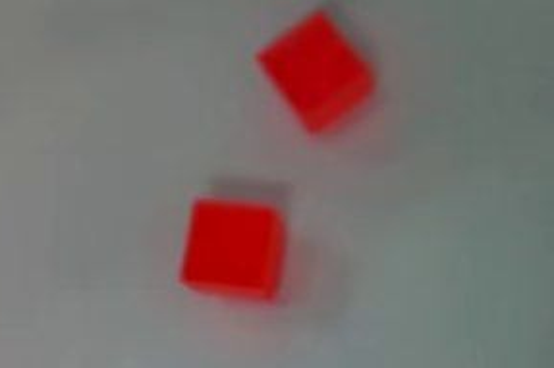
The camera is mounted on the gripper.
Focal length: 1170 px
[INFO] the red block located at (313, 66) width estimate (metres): 0.016
